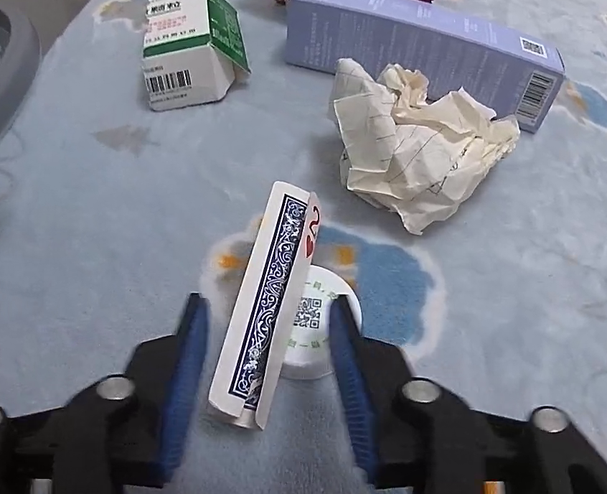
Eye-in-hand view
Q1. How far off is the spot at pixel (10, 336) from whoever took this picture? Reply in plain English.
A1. Somewhere near 14 cm.

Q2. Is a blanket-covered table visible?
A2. Yep

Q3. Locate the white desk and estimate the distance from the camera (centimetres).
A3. There isn't a white desk in this view.

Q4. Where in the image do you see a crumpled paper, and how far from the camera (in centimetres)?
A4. (412, 146), 16 cm

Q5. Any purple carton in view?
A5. Yep

